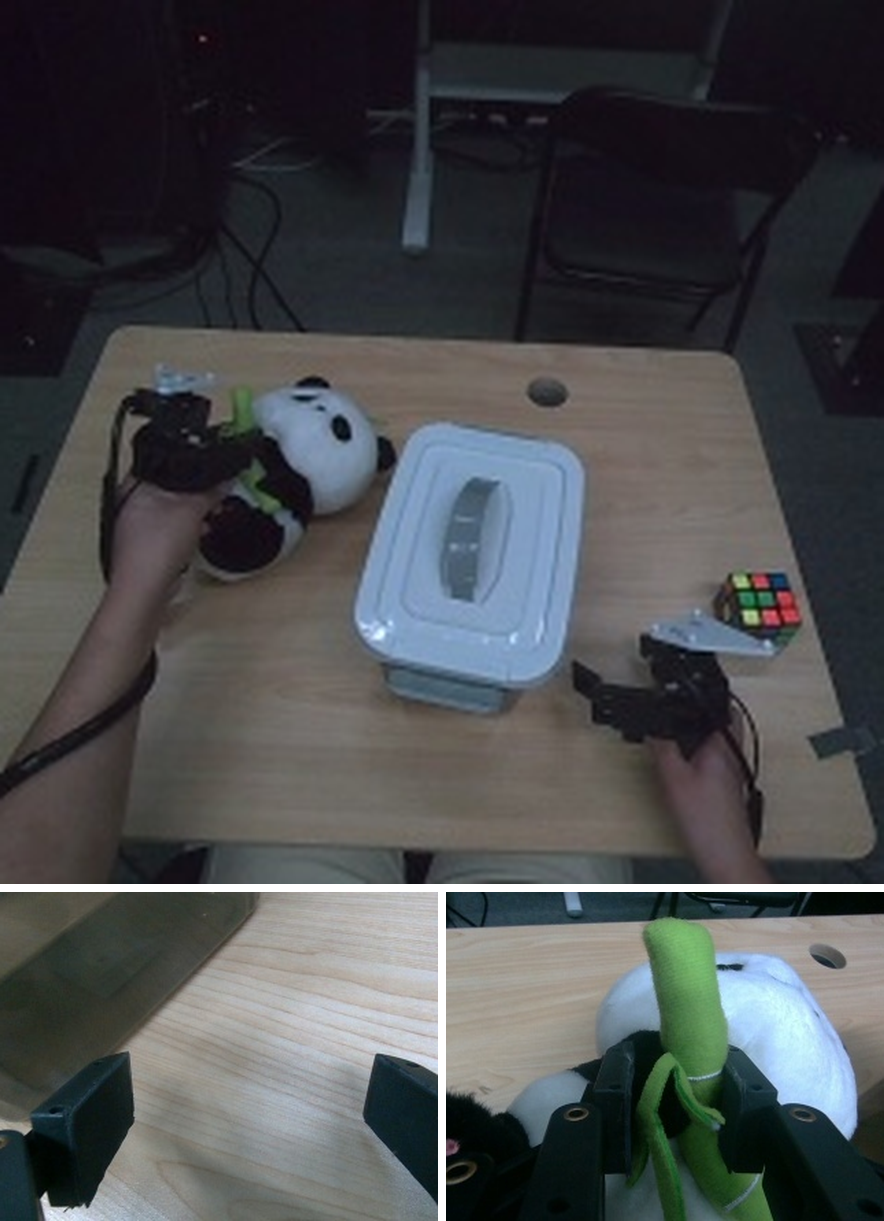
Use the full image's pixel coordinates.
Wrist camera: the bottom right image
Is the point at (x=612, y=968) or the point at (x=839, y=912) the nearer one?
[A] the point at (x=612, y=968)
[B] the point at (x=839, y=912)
[A]
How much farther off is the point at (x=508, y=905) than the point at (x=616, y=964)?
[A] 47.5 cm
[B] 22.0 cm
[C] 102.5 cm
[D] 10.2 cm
[C]
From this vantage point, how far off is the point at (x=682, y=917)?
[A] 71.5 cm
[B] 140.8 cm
[B]
